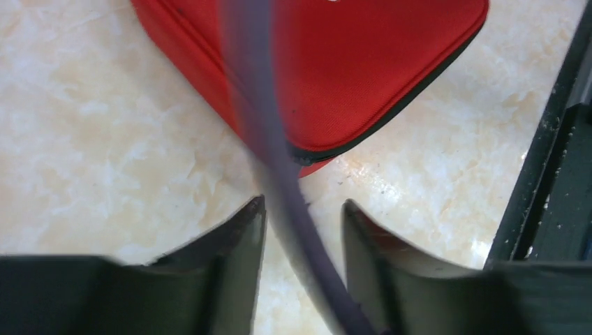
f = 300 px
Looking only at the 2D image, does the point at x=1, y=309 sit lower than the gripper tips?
Yes.
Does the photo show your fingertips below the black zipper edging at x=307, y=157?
Yes.
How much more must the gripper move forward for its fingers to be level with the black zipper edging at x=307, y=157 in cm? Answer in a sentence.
Depth-wise, along the approach, the black zipper edging at x=307, y=157 lies in front of the fingers by 5.9 centimetres.
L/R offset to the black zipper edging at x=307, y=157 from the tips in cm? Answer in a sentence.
For the fingers to line up with the black zipper edging at x=307, y=157, the hand should shift 0.4 centimetres right.
